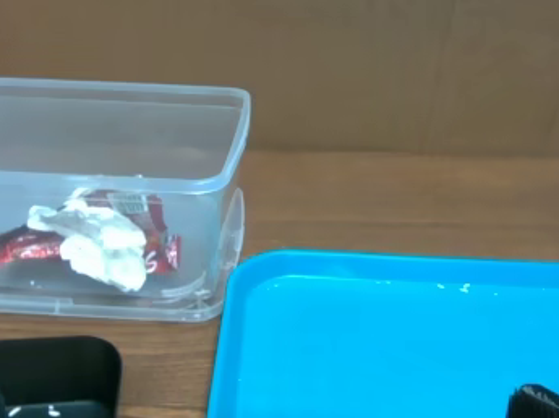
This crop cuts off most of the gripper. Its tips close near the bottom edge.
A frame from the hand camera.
What is the depth gap between the gripper fingertips and the red wrapper seen at (31,247), along the approach direction only? A rough figure will do.
Answer: about 23 centimetres
Figure out whether the red wrapper seen at (31,247) lies left or right of the hand.
Answer: left
